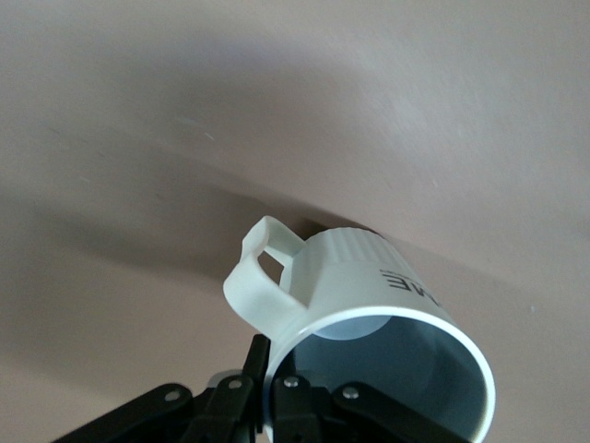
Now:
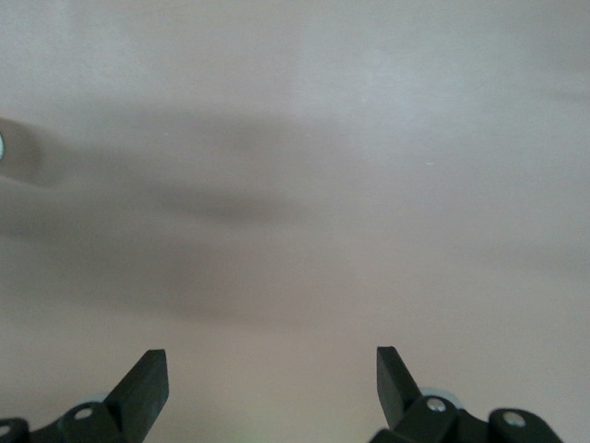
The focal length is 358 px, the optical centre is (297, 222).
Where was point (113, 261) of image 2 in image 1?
out of view
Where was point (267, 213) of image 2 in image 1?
out of view
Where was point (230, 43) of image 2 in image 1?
out of view
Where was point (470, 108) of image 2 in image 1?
[413, 208]
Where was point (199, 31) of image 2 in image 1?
out of view
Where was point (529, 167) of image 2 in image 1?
[495, 342]
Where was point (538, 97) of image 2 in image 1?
[550, 223]
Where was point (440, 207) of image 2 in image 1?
hidden
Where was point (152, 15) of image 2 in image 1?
out of view
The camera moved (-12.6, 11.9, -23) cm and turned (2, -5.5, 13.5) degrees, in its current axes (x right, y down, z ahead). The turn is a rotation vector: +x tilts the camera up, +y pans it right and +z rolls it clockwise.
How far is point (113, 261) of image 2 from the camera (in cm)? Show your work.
Same point in image 1: out of view, so can't triangulate
Depth ≈ 52.5 cm
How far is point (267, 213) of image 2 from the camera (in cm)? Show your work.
Same point in image 1: out of view, so can't triangulate
Depth ≈ 48.4 cm
